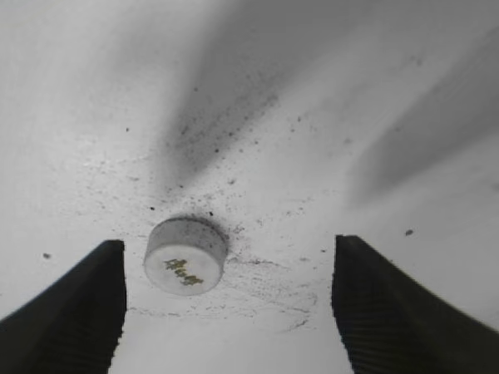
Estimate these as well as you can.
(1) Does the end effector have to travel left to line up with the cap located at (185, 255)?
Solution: yes
